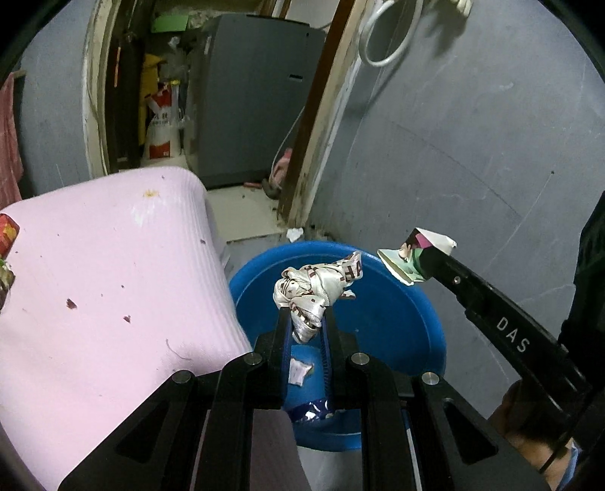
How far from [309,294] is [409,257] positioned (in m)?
0.085

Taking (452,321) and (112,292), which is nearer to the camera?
(112,292)

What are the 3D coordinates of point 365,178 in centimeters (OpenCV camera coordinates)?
(21.3, -26.0, 74.8)

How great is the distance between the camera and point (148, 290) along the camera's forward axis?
0.373ft

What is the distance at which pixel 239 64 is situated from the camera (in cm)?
65.6

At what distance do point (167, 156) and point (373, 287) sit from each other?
57.02 inches

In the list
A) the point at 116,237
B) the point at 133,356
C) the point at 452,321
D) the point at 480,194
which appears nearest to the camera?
the point at 133,356

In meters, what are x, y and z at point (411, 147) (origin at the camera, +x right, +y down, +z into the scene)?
(0.310, -0.308, 0.565)

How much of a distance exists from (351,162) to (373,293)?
1.941 feet

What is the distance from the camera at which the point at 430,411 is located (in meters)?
0.048

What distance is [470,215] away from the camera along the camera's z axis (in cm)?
46.1

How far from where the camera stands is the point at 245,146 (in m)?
0.966

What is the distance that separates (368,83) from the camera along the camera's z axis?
1.917ft

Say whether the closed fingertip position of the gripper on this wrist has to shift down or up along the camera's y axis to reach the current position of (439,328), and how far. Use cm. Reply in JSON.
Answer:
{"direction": "down", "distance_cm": 6.1}

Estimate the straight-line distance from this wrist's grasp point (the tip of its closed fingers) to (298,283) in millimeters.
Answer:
18

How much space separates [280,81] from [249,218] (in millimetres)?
637

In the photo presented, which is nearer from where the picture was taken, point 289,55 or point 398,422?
point 398,422

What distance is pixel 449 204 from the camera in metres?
0.508

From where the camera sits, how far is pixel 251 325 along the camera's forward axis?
0.301 m

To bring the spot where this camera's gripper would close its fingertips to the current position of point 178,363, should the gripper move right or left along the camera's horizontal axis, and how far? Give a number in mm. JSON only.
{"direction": "left", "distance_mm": 61}

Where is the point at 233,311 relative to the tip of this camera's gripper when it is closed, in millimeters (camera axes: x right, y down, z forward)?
(-44, 1, 6)

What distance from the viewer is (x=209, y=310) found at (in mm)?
120

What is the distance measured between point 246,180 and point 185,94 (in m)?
0.755

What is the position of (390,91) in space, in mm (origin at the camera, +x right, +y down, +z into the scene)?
(271, -508, 558)

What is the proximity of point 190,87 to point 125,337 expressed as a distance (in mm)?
1331

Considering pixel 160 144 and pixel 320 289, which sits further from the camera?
pixel 160 144

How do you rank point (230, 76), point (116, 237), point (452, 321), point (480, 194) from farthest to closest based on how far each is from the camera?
1. point (230, 76)
2. point (452, 321)
3. point (480, 194)
4. point (116, 237)
